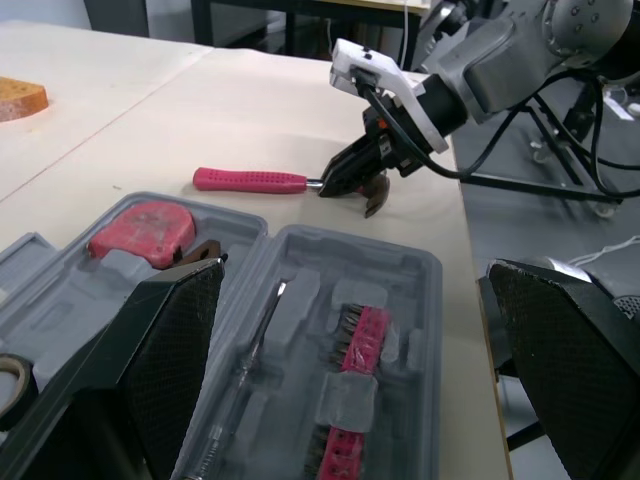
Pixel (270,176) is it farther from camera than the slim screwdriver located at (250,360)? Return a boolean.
true
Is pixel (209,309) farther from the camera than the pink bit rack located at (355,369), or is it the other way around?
pink bit rack located at (355,369)
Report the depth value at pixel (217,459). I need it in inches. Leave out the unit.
6.9
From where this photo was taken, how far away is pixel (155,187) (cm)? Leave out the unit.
35.6
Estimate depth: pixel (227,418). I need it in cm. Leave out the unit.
19.1
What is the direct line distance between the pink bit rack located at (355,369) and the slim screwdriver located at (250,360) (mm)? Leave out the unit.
58
